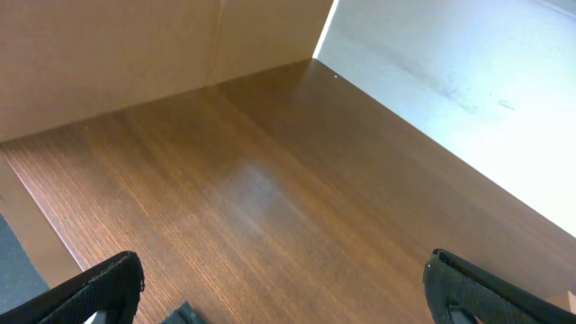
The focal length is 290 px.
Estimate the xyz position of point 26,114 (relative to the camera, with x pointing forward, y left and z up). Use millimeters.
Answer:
(414, 375, 69)

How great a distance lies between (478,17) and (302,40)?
1.400ft

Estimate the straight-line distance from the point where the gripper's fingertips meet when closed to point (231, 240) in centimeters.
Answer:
34.1

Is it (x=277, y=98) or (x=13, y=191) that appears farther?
(x=277, y=98)

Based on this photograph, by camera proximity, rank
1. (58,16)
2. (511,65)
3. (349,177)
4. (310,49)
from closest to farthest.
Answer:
(58,16)
(349,177)
(511,65)
(310,49)

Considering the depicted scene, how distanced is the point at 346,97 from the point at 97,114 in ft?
1.951

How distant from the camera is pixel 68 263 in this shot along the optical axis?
1.132 feet

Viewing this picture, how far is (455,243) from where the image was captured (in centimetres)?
55.1

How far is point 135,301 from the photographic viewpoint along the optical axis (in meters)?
0.091

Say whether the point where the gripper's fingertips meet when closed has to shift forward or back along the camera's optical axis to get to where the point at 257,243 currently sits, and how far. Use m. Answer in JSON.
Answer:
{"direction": "forward", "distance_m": 0.331}

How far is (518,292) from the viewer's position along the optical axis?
0.208 ft

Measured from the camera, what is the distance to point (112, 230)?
1.233 ft

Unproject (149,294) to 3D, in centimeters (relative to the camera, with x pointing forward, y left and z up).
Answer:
(33.9, 16.2, -15.4)

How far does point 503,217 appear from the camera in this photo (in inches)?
25.95

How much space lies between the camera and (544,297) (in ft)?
1.725

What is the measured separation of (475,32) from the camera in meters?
0.657

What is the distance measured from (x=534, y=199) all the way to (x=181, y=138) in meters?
0.830

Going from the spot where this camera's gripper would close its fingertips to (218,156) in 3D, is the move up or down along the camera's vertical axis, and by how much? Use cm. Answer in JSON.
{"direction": "up", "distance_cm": 4.5}

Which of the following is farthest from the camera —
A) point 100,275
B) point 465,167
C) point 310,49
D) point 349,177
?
point 310,49

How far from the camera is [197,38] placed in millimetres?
555

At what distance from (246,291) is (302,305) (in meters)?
0.077

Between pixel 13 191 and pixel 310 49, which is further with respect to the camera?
pixel 310 49

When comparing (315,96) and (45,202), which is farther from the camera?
(315,96)

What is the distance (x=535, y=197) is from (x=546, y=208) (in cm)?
3.4

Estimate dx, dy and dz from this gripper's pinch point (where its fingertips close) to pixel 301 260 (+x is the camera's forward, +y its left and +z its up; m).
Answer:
(0.333, -0.019, -0.110)

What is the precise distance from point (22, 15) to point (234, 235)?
37.5 cm

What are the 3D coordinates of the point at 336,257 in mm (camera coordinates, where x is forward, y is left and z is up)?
(449, -73, -146)
